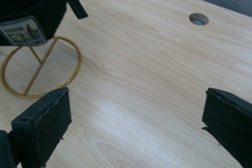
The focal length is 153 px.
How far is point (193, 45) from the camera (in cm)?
33.9
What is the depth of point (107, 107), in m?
0.264
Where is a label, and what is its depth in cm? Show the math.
Pixel: (21, 31)
Opposite edges: (4, 37), (41, 28)
Apparent size = sqrt((41 - 4)^2 + (37 - 28)^2) = 38 px
Physical size ≈ 3.8 cm
Depth = focal length * physical size / apparent size = 153 * 3.8 / 38 = 15.3 cm
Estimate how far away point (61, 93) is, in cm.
8.2
